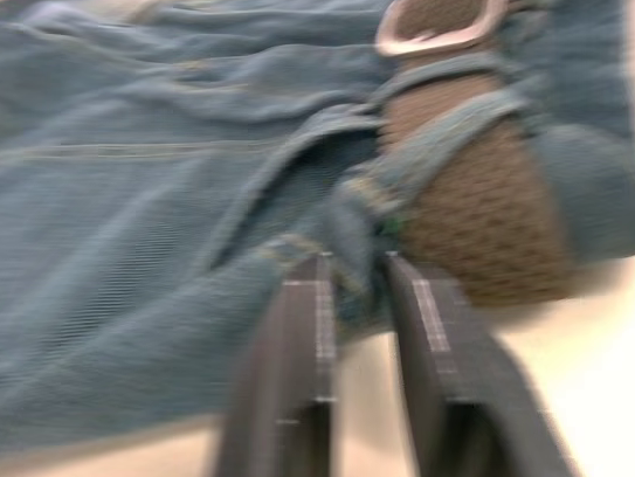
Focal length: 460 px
The spot at x=116, y=153 lies at roughly 208 mm from the camera.
Between the spot at x=108, y=199 and the spot at x=295, y=333, the distance is 141 mm.
Measured from the camera, the spot at x=474, y=98 is 123 mm away.
Looking through the camera, the spot at x=195, y=119 is about 214 mm away.
The distance from the camera to the spot at x=492, y=275 is 108 mm.
The vector from the spot at x=116, y=153 to the spot at x=474, y=98 has a length of 157 mm.
The spot at x=627, y=236 sits 110 mm from the camera.
The distance from the camera to the spot at x=295, y=333 is 69 mm.
